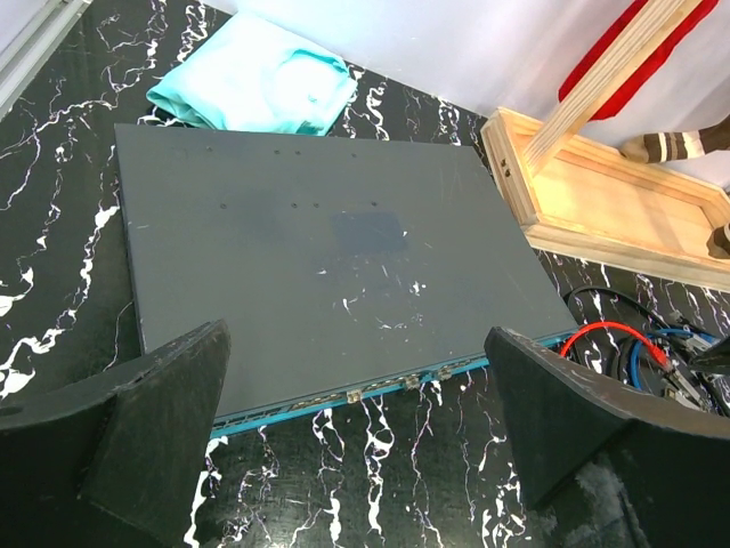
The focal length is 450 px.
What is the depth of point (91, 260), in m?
0.369
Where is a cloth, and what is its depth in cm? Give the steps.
Position in the image: (257, 77)
Opposite edges: (191, 55), (334, 122)
Size in the image = sqrt((334 - 191)**2 + (122 - 55)**2) = 158 px
True size ~ 18.4 cm
Distance from the camera = focal length * true size / size in the image = 450 * 18.4 / 158 = 52.4 cm
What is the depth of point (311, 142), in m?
0.490
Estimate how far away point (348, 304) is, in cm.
39.7
